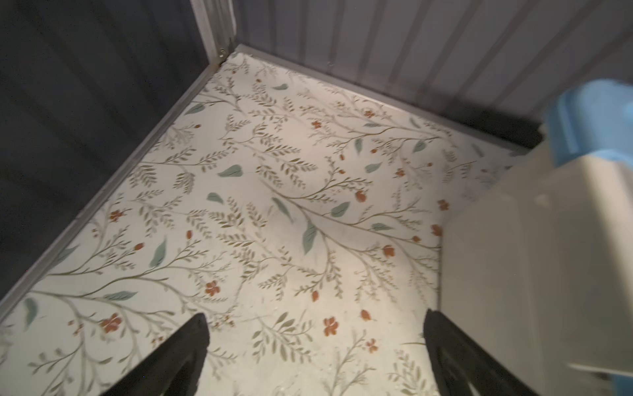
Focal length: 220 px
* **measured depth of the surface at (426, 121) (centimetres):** 37.3
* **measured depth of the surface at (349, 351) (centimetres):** 22.1
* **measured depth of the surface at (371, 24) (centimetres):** 33.7
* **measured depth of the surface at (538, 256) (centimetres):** 14.0
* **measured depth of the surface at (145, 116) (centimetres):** 33.8
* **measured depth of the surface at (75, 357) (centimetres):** 19.6
